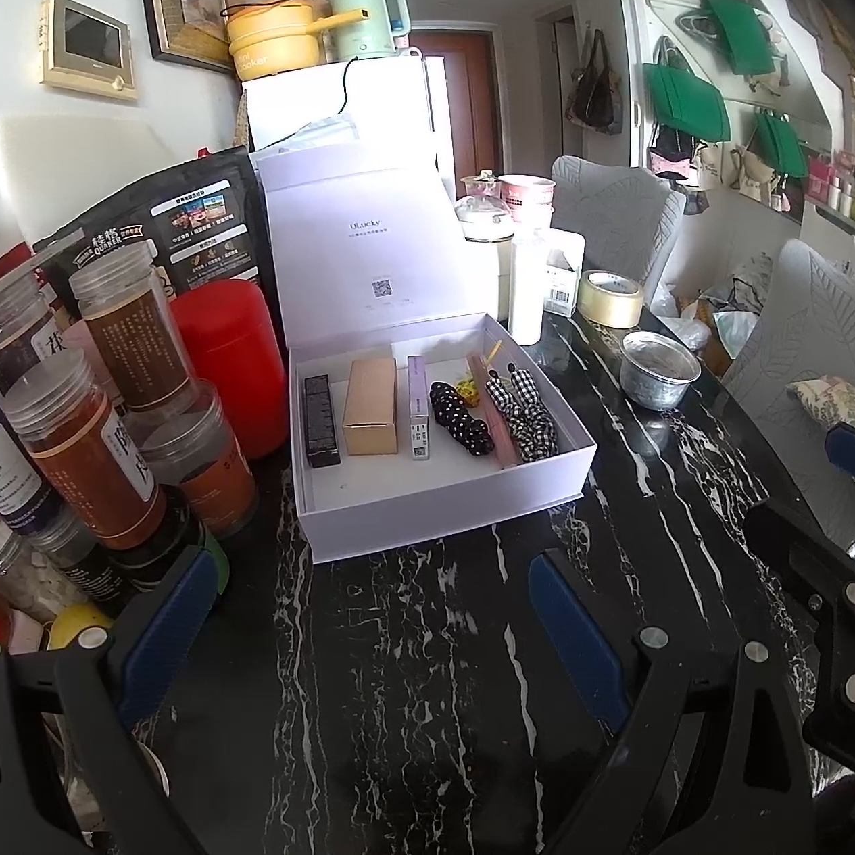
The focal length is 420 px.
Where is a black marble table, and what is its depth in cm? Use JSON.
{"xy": [439, 687], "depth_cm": 22.0}
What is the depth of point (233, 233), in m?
0.374
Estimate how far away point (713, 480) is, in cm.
29.1
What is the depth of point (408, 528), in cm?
28.9
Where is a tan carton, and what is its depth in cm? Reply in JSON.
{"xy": [372, 416], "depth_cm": 35.0}
